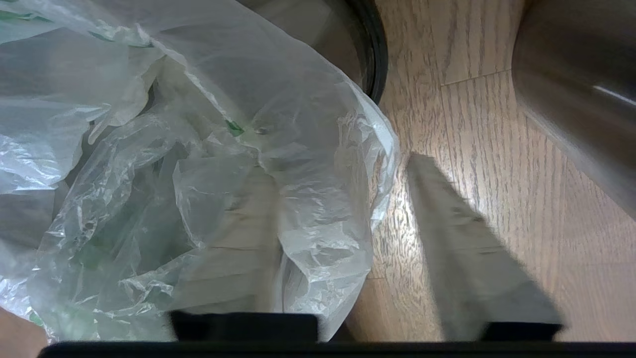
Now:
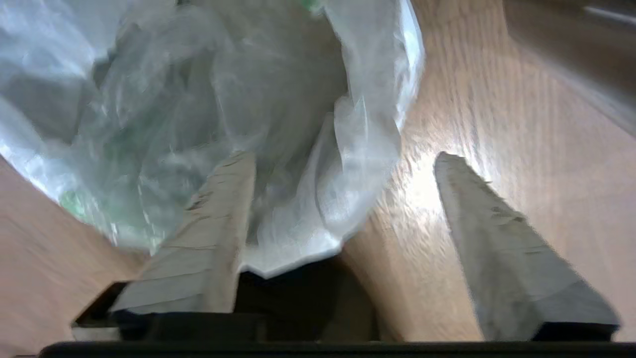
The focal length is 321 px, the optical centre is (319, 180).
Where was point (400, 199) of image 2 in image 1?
[395, 249]
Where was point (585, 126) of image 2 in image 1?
[587, 194]
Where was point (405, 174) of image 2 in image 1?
[403, 226]
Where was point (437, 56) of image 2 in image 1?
[442, 115]
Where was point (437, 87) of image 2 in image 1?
[441, 144]
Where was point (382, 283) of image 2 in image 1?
[371, 331]
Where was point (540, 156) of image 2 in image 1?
[541, 219]
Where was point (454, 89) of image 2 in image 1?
[458, 147]
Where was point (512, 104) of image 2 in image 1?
[515, 167]
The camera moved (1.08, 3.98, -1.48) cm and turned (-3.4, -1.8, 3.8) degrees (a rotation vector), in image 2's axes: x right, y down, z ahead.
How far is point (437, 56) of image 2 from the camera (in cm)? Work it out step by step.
Match in image 1: (442, 115)
Lens distortion: small
Corrected for the turn = (442, 115) rotated by (3.4, 1.8, -3.8) degrees = (450, 85)
Parallax in y = 85 − 56 = 29 px
Pixels from centre = 85 − 180 = -95 px
Depth = (focal length × move down − pixels from centre × move ahead) ÷ parallax = (321 × 3.98 − (-95) × (-1.48)) ÷ 29 = (1277.58 − 140.6) ÷ 29 = 1136.98 ÷ 29 = 39.2 cm
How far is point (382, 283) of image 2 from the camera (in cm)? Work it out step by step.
Match in image 1: (371, 331)
Lens distortion: small
Corrected for the turn = (371, 331) rotated by (3.4, 1.8, -3.8) degrees = (389, 305)
Parallax in y = 305 − 283 = 22 px
Pixels from centre = 305 − 180 = 125 px
Depth = (focal length × move down − pixels from centre × move ahead) ÷ parallax = (321 × 3.98 − 125 × (-1.48)) ÷ 22 = (1277.58 − (-185)) ÷ 22 = 1462.58 ÷ 22 = 66.5 cm
